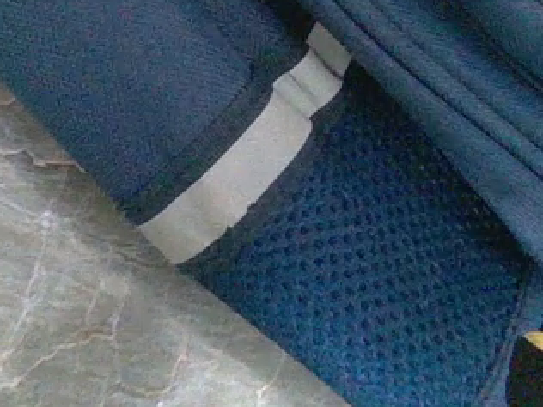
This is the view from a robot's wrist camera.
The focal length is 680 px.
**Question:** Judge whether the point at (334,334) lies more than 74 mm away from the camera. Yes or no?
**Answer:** yes

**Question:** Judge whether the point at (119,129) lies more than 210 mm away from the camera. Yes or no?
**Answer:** no

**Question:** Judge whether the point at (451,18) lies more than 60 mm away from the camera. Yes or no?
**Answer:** yes

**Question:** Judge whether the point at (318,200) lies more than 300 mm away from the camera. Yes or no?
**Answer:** no

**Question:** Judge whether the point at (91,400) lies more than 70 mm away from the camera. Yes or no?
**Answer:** yes

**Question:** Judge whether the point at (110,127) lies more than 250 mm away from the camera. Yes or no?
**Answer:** no

